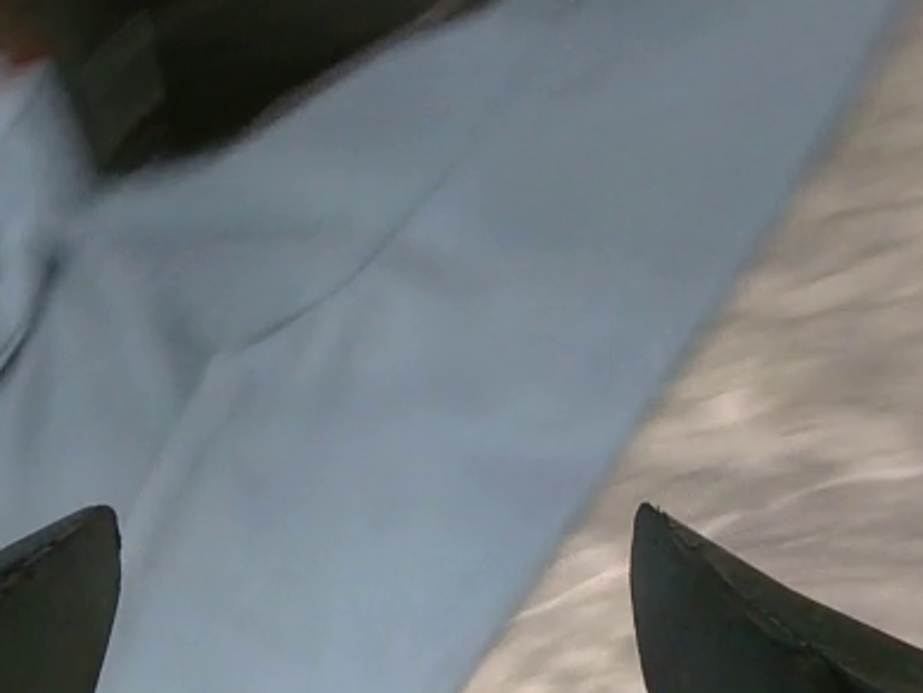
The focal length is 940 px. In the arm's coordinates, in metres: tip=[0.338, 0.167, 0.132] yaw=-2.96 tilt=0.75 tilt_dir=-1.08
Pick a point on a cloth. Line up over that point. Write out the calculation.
Cloth: pixel (349, 350)
Spot straight below the gripper: (506, 412)
Error right in the image ≈ -0.046 m
Error up in the image ≈ 0.017 m
Image right, in the arm's axes = (cos(yaw), sin(yaw)) = (cos(-2.96), sin(-2.96)) = (-0.984, -0.181)
Image up, in the arm's axes = (-sin(yaw), cos(yaw)) = (0.181, -0.984)
Move = error right × image right + error up × image up = -0.046 × (-0.984, -0.181) + 0.017 × (0.181, -0.984) = (0.048, -0.008) m
New position = tip + move = (0.338, 0.167) + (0.048, -0.008) = (0.386, 0.159) m
Distance to move = √(0.048² + (-0.008)²) = 0.049 m
Lined up to begin with (within 0.02 m)? 0.049 ≥ 0.02, so no
